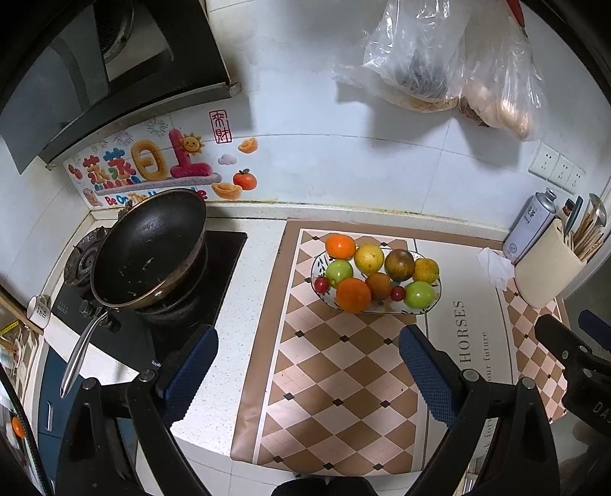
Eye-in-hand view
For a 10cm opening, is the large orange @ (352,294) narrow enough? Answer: Yes
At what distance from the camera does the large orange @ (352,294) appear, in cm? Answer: The large orange @ (352,294) sits about 38.0cm away.
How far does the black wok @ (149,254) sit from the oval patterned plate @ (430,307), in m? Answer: The distance is about 0.623m.
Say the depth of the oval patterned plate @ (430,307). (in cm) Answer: Estimated at 39.9cm.
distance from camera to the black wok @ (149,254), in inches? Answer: Depth: 18.3in.
